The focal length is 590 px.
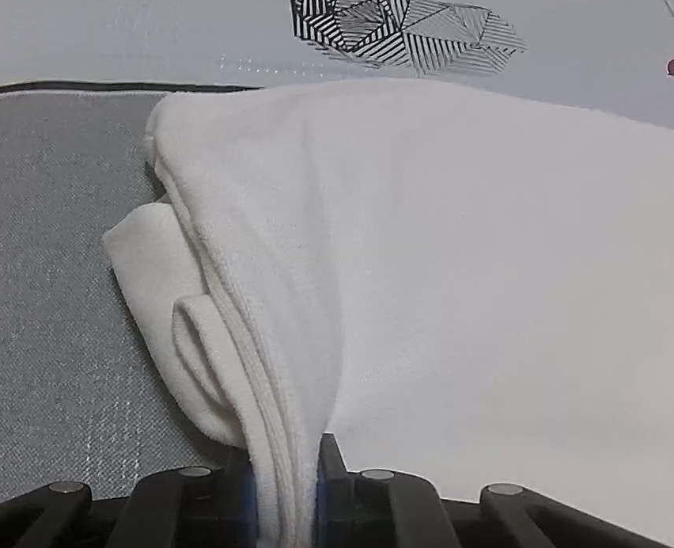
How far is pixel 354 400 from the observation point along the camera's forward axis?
17.4cm

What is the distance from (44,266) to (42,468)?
0.250 ft

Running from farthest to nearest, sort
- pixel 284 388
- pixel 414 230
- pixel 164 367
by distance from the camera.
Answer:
pixel 414 230
pixel 164 367
pixel 284 388

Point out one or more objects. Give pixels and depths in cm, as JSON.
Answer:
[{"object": "white garment", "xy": [581, 313], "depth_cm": 20.9}]

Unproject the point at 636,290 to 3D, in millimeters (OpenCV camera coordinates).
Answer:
(122, 5, 218)

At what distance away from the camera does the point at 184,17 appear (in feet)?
0.889

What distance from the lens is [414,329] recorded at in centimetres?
18.9

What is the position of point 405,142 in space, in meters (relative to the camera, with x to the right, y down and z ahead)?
(0.026, -0.050, 0.220)

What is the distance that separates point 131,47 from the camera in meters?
0.257

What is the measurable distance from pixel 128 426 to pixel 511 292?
0.140 meters

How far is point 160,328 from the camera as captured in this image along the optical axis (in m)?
0.173

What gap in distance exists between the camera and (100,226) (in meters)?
0.215

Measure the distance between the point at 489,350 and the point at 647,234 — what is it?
0.330 ft

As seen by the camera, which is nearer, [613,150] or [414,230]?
[414,230]

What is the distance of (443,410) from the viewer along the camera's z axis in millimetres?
184

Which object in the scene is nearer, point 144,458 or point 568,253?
point 144,458

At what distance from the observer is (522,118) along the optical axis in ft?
0.802
